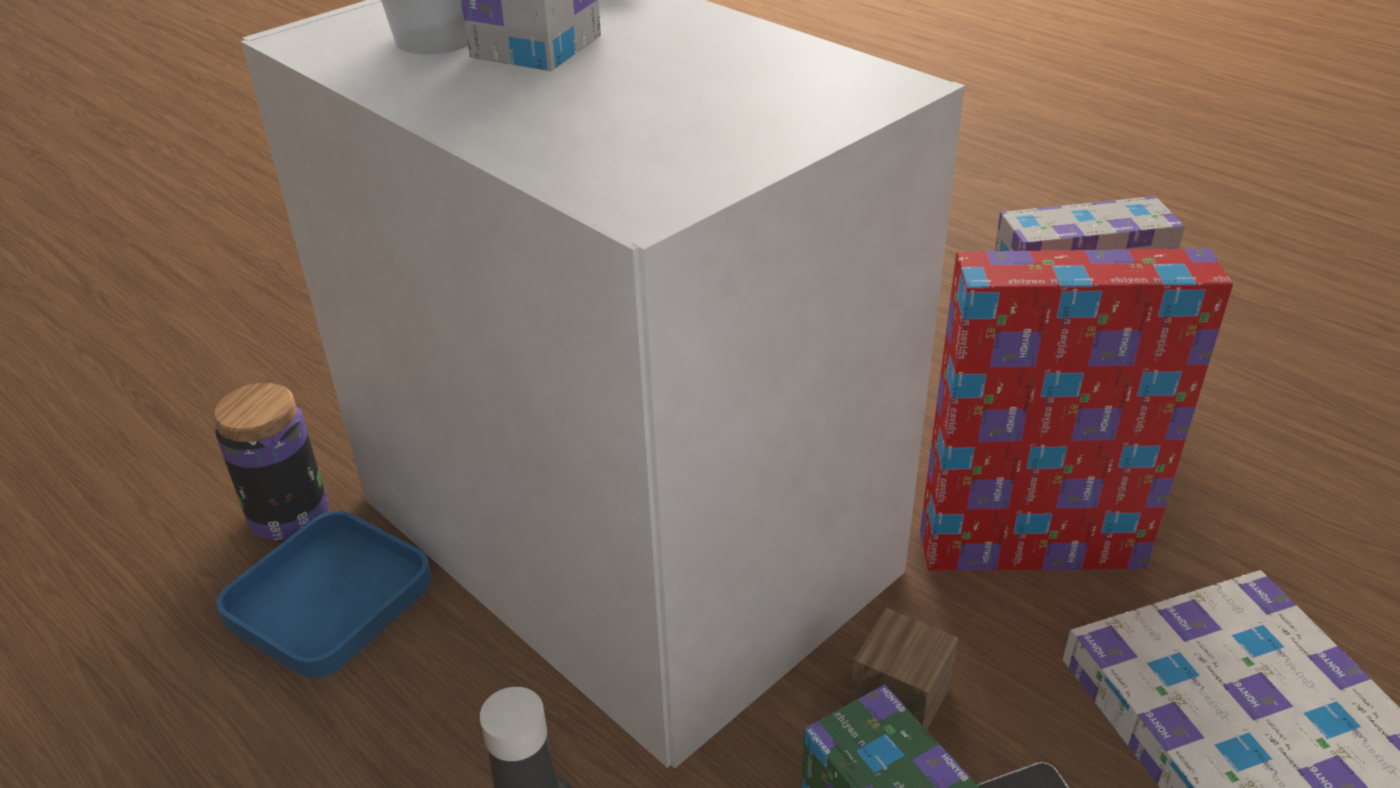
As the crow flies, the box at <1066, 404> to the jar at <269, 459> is 26.3 in.
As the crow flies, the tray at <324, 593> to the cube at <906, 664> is 19.8 in.
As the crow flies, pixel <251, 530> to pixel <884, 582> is 22.7 in.
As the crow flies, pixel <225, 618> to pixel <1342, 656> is 35.2 in.
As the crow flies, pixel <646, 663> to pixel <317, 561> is 15.1 in.
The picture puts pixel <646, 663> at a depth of 32.2 in.
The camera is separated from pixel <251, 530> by 42.4 in.
